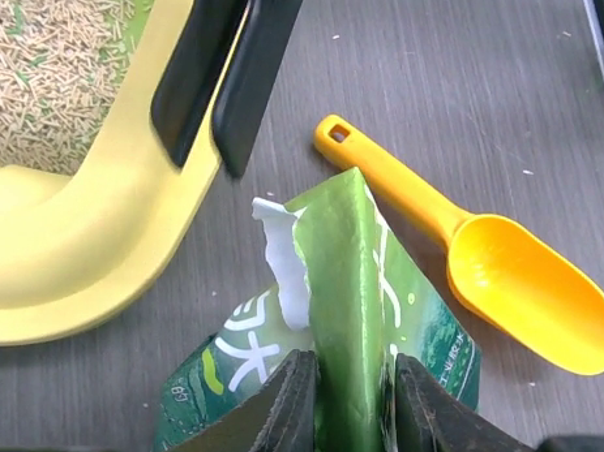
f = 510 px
Operator: Which direction, left or right, aligns the end effector with the litter box at 50,250? Tell me briefly.
Robot: The answer is left.
Operator: Is the orange scoop at 505,274 beyond where the jaws end up after a 8.8 cm advance along their pointing direction? Return a boolean.
Robot: true
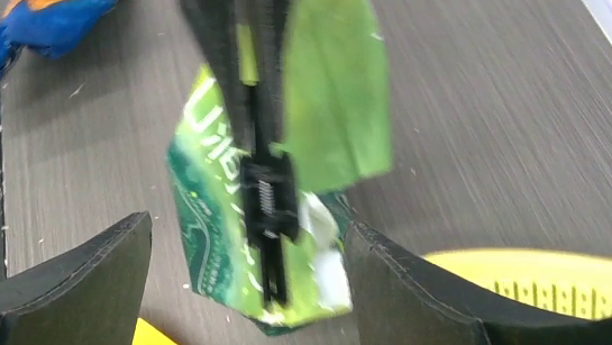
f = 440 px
Operator: Which direction, left or right, aligns the end effector with the green pouch at 338,134? Tell me briefly.
Robot: The answer is right.
